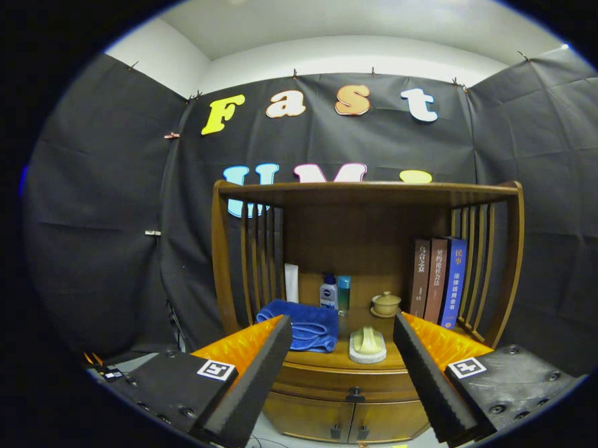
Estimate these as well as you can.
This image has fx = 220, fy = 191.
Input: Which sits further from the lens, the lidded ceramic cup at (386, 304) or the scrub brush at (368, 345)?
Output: The lidded ceramic cup.
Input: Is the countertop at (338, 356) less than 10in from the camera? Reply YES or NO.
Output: NO.
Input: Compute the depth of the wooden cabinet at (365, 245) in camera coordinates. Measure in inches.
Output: 25.3in.
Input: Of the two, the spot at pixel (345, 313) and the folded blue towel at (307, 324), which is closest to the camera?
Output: The folded blue towel at (307, 324).
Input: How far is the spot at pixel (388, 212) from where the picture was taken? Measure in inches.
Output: 24.4in.
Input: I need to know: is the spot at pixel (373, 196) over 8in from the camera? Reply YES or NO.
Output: YES.
